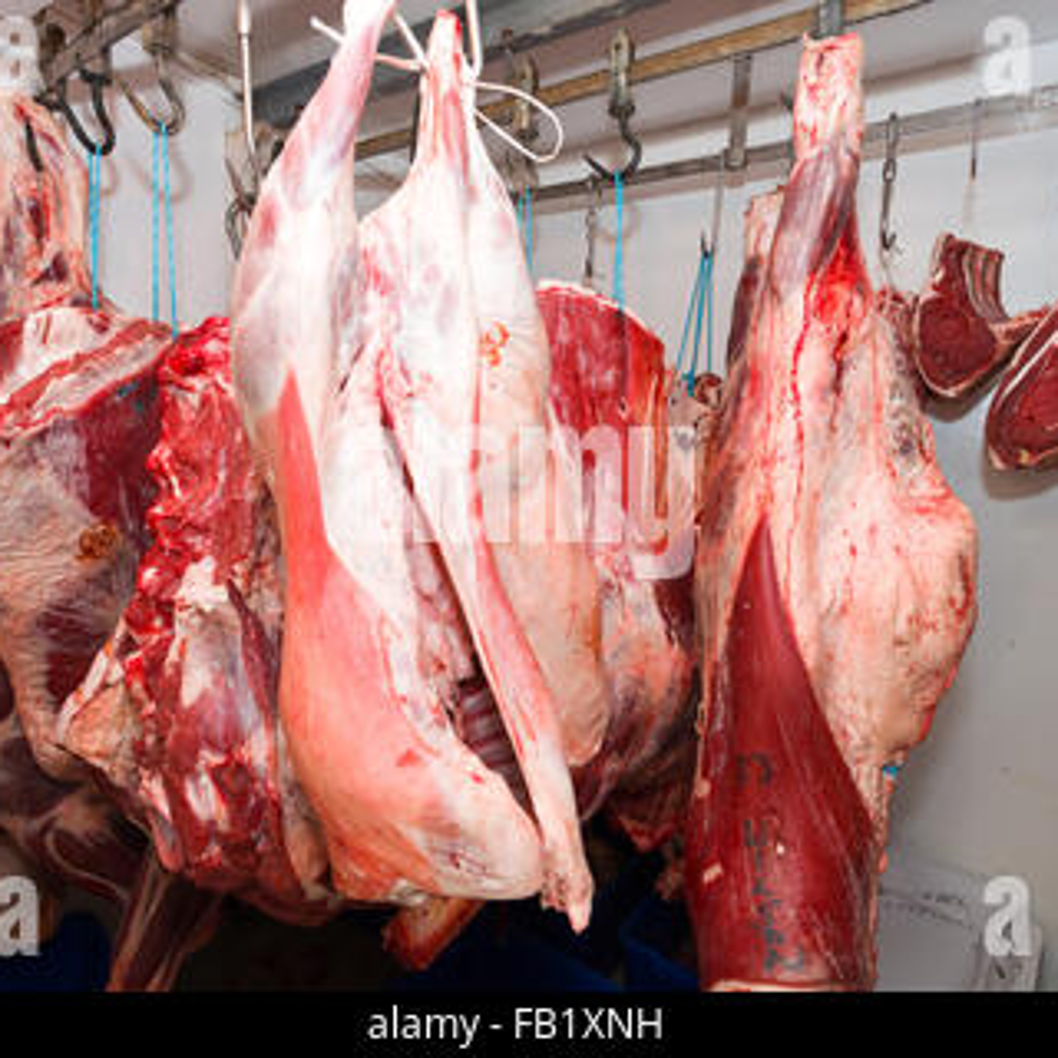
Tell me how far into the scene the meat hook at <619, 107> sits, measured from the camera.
99.6 centimetres

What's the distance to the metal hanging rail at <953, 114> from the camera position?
108.9 centimetres

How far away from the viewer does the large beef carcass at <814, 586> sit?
83.9 centimetres

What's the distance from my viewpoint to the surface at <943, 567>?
85.5 centimetres

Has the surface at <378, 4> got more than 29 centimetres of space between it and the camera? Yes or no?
Yes

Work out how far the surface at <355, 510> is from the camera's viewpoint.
66.1 centimetres

